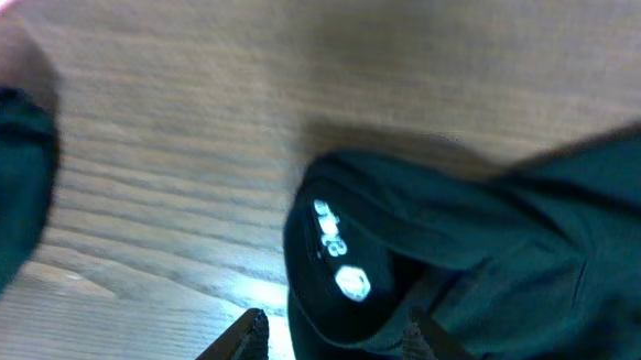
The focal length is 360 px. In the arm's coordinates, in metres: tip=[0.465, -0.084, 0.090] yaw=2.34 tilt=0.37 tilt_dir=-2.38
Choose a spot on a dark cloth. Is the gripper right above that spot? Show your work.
Dark cloth: at (530, 253)
Spot straight below the gripper: (324, 247)
Gap right in the picture ≈ 0.105 m
Gap up in the picture ≈ -0.001 m
Picture right, in the arm's axes = (cos(yaw), sin(yaw)) = (cos(2.34), sin(2.34)) = (-0.696, 0.718)
Picture up, in the arm's axes = (-sin(yaw), cos(yaw)) = (-0.718, -0.696)
Move = gap right * picture right + gap up * picture up = 0.105 * (-0.696, 0.718) + (-0.001) * (-0.718, -0.696) = (-0.072, 0.076) m
Target = tip + move = (0.465, -0.084) + (-0.072, 0.076) = (0.393, -0.008) m
Distance to move = sqrt((-0.072)^2 + 0.076^2) = 0.105 m
Lined up (within 0.02 m)? 0.105 >= 0.02, so no
